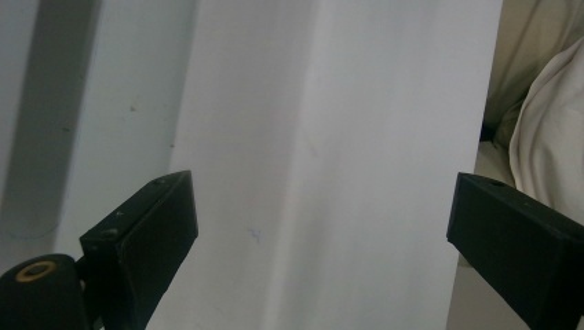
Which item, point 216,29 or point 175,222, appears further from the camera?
point 216,29

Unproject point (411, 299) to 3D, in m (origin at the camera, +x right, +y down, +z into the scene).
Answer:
(0.084, 0.094, 0.209)

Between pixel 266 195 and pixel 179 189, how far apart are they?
0.132 meters

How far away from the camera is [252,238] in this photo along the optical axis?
0.707 ft

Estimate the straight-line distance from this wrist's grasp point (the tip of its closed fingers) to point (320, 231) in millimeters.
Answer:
108

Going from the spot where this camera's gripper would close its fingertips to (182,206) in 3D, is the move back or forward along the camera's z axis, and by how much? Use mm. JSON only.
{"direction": "back", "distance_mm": 27}

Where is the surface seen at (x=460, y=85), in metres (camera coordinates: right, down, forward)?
(0.118, -0.056, 0.208)

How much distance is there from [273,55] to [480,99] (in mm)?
149

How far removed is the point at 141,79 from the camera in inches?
8.70

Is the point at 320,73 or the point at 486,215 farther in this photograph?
the point at 320,73

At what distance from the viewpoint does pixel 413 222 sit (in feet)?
0.687

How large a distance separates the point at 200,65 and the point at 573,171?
0.464 metres

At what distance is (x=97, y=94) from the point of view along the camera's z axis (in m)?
0.223

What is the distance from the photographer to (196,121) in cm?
21.8

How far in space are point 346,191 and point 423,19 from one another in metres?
0.133

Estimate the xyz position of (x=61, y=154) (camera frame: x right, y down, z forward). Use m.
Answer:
(-0.174, -0.008, 0.224)

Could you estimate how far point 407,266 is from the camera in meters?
0.210

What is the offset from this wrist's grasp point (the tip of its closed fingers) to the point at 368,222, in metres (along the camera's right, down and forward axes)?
(0.044, 0.033, 0.098)

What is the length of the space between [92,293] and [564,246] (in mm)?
96

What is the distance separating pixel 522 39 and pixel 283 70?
0.400 metres

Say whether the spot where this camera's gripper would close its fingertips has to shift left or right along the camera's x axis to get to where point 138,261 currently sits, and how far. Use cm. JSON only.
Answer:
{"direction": "left", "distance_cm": 4.3}

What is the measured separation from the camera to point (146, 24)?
22.1 cm

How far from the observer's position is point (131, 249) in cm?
6.1

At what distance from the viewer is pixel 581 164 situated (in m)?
0.373

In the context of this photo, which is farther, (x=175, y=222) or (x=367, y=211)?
(x=367, y=211)
